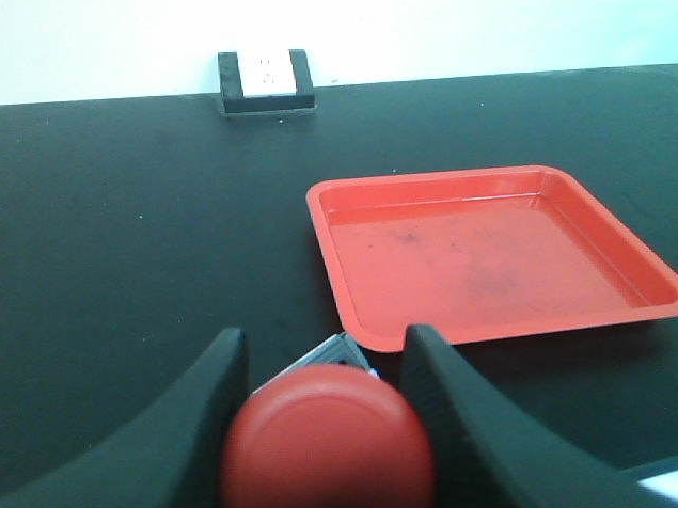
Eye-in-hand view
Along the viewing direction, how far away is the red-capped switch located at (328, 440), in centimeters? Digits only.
8.9
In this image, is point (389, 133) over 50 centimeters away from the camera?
Yes
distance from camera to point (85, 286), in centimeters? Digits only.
51.2
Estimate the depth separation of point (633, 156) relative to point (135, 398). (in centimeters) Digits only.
35.2
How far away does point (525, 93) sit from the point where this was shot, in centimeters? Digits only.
93.6
